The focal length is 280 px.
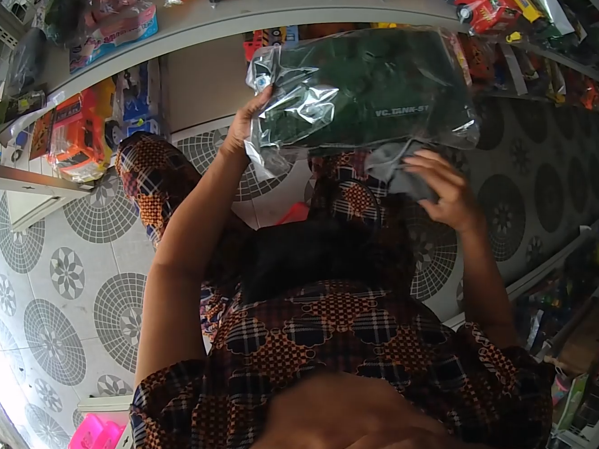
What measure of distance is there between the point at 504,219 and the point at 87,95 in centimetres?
148.5

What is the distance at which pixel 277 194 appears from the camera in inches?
32.56

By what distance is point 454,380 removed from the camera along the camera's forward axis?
0.177 m

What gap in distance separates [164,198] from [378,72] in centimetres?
33.5

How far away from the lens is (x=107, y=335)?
0.724 metres

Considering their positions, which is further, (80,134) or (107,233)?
(107,233)

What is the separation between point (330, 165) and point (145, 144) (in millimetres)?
306

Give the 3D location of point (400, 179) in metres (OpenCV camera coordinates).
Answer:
(0.132, -0.059, 0.344)

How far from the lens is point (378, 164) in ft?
1.273

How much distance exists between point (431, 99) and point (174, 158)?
376mm

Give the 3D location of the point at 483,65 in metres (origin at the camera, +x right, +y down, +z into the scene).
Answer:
(0.530, -0.475, 0.578)

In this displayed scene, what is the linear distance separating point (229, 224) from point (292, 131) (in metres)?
0.202

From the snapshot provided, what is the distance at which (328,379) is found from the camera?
20.5 centimetres

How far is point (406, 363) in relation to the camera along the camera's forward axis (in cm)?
20.0

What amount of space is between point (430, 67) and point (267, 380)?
0.389 m

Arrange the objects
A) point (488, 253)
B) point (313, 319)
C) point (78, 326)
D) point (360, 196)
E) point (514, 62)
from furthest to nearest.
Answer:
point (78, 326) → point (514, 62) → point (360, 196) → point (488, 253) → point (313, 319)

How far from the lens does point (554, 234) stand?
1.016m

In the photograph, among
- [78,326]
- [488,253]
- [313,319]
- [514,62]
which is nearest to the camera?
[313,319]

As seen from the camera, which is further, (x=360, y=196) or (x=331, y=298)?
(x=360, y=196)

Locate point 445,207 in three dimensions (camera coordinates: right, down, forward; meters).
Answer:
(0.194, -0.024, 0.334)

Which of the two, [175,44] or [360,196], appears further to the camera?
[175,44]

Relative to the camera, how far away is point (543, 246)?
1.005 metres

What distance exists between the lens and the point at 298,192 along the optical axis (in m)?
0.842
